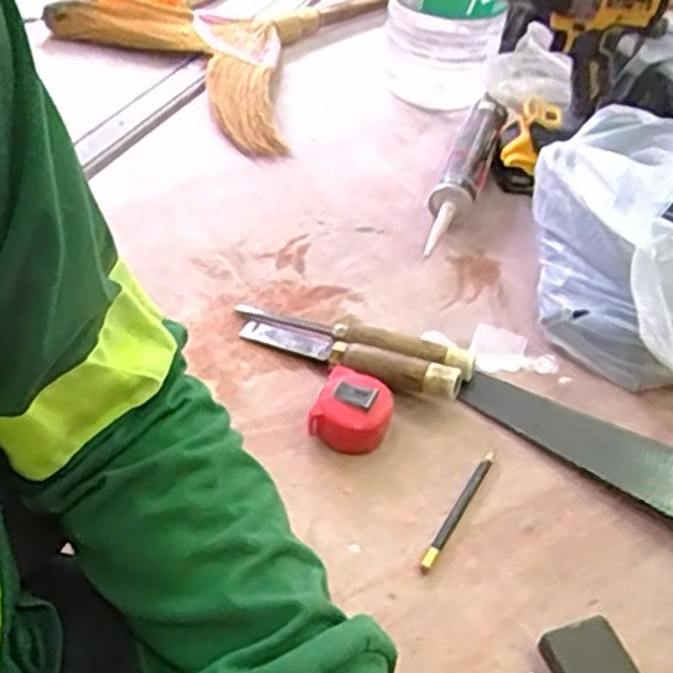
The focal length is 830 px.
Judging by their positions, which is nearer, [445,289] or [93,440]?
[93,440]

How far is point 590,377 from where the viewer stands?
2.545ft

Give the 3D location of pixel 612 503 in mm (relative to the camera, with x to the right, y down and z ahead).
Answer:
(223, 136, 664)

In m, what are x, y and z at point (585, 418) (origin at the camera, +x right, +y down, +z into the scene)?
(0.214, 0.071, 0.709)

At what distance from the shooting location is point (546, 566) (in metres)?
0.619

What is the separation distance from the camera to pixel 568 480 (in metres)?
0.678

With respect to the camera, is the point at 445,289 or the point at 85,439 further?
the point at 445,289

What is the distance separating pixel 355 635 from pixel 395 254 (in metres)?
0.584

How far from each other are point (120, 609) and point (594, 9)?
0.747m

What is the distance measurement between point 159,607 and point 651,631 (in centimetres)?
39.5

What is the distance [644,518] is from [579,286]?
231 mm

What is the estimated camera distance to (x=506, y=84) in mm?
1048

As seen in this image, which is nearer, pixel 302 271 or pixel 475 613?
pixel 475 613

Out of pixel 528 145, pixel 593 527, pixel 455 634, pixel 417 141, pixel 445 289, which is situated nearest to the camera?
pixel 455 634

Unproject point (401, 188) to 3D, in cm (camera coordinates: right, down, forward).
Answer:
(7.5, -17.1, 98.8)

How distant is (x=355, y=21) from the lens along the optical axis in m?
1.215

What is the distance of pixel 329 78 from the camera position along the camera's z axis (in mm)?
1158

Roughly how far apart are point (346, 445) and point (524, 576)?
6.84 inches

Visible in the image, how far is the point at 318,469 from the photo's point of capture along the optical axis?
26.48 inches

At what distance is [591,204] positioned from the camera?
0.779 metres

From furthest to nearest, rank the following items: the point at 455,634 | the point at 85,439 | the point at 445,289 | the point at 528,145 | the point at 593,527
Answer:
1. the point at 528,145
2. the point at 445,289
3. the point at 593,527
4. the point at 455,634
5. the point at 85,439

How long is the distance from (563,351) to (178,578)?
521 millimetres

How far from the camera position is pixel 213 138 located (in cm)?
103.0
